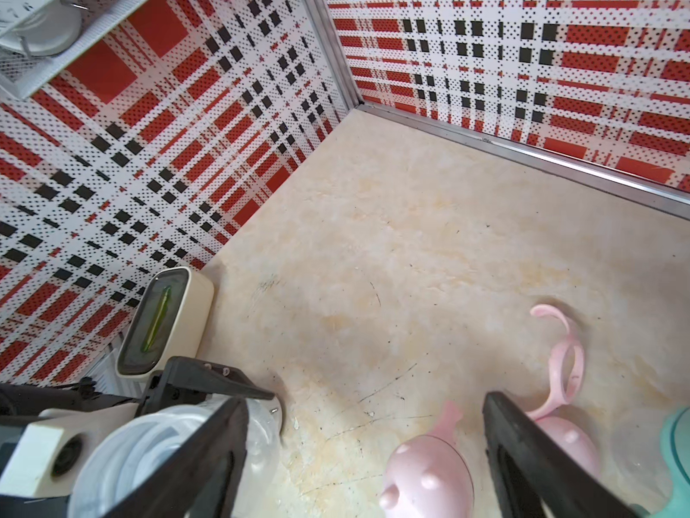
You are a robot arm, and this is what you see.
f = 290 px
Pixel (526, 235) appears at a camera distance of 440 mm.
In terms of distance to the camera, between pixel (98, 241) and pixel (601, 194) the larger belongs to pixel (98, 241).
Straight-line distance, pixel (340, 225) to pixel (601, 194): 444 mm.
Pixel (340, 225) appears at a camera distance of 595 mm.
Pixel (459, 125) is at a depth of 630 mm.
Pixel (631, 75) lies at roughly 354 mm from the camera.
